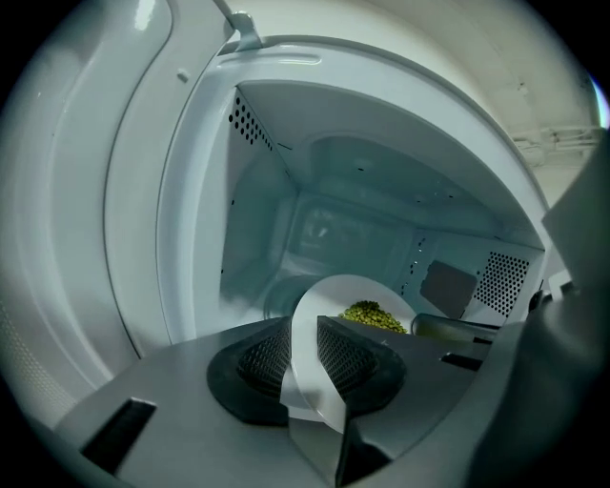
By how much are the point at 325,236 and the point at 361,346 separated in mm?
267

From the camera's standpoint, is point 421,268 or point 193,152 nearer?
point 193,152

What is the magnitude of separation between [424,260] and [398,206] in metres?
0.125

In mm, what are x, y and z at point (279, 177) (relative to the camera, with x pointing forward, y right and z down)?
(157, -30, -81)

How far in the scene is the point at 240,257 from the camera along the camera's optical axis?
0.154 meters

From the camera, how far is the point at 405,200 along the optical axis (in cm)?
20.1

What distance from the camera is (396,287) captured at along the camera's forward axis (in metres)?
0.309

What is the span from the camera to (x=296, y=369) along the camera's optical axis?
0.309 feet

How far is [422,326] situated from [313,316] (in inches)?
5.70

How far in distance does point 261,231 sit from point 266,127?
14.1 cm

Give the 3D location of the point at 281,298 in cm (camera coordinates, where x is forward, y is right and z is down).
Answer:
(20.6, -3.5, 7.8)

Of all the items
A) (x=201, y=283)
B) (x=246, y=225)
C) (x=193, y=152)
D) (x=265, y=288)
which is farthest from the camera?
(x=265, y=288)

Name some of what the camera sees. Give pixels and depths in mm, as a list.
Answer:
- white plate (325, 285): 139 mm

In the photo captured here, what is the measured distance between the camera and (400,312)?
14.4cm

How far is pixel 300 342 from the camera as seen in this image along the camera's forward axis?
107mm

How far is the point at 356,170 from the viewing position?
15.4 centimetres

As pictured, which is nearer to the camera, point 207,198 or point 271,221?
point 207,198

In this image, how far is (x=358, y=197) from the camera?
248mm
